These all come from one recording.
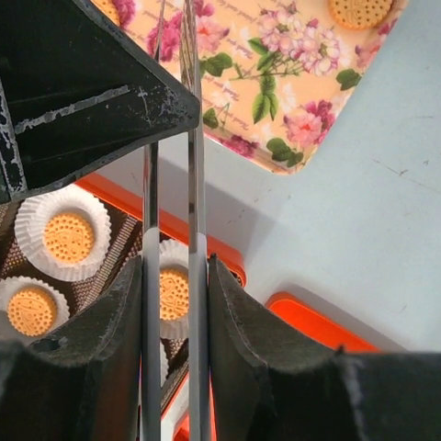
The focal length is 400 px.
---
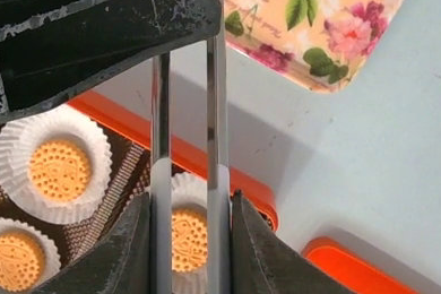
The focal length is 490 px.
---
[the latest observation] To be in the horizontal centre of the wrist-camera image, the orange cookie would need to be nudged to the right.
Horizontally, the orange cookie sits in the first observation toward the left.
